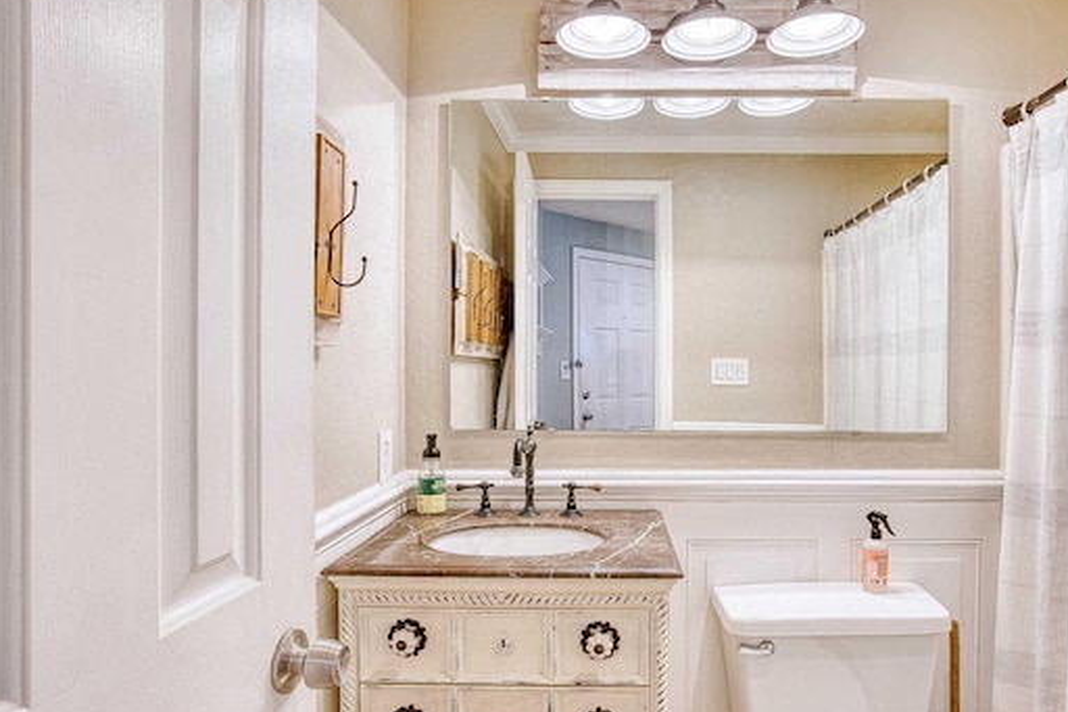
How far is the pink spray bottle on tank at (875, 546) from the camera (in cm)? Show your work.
Edges: (880, 510), (871, 592)
Real span ≈ 19.8 cm
Apparent span = √((880 − 871)² + (592 − 510)²) = 82 px
Focal length ≈ 710 px
Depth = focal length × real span ÷ apparent span = 710 × 19.8 ÷ 82 = 171.4 cm
